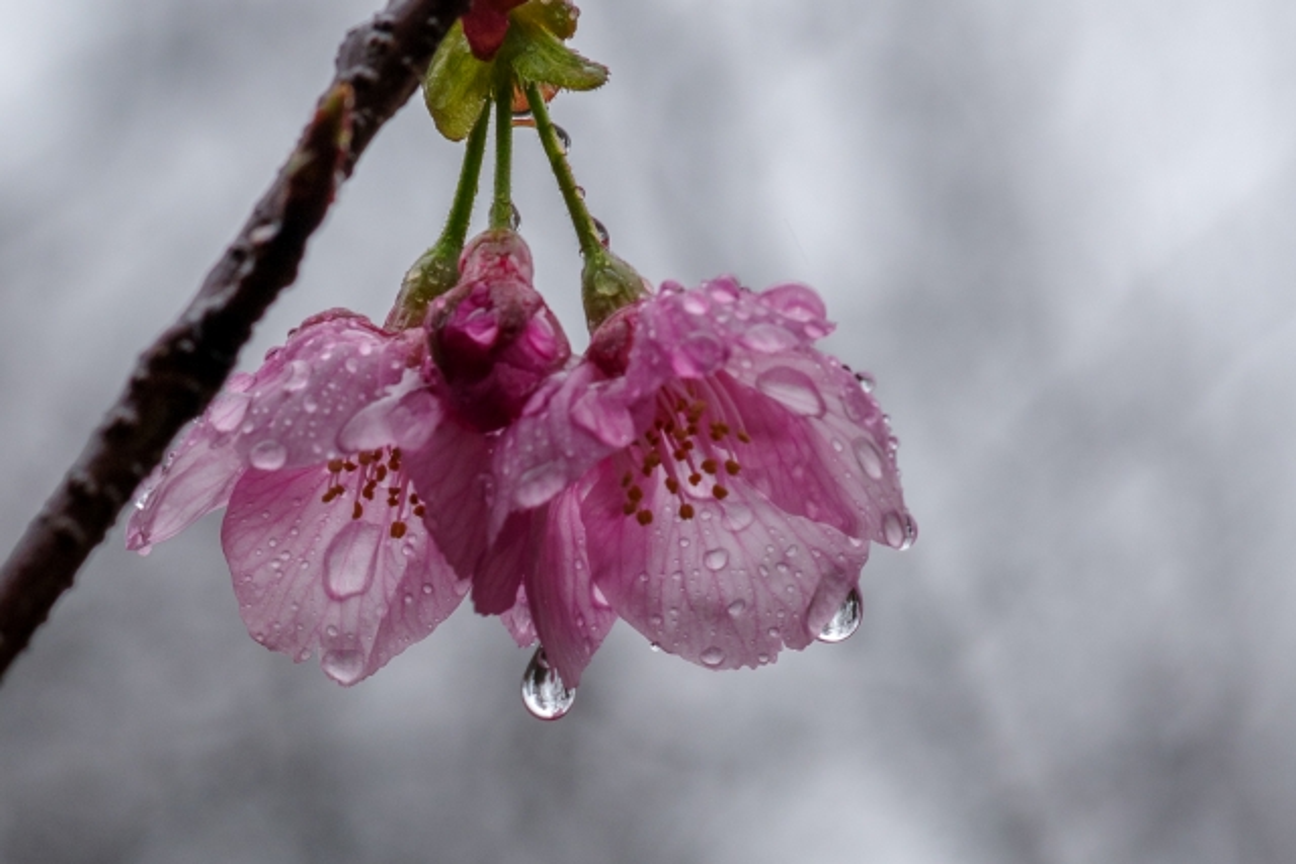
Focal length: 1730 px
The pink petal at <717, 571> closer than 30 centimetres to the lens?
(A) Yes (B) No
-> A
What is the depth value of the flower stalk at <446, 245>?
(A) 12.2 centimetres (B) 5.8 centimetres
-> A
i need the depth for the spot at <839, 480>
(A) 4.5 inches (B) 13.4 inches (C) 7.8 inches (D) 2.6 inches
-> A
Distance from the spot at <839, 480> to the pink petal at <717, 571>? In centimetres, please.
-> 1.1 centimetres
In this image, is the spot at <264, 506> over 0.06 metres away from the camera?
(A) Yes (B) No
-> A
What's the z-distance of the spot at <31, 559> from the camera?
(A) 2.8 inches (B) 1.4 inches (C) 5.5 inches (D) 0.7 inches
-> A
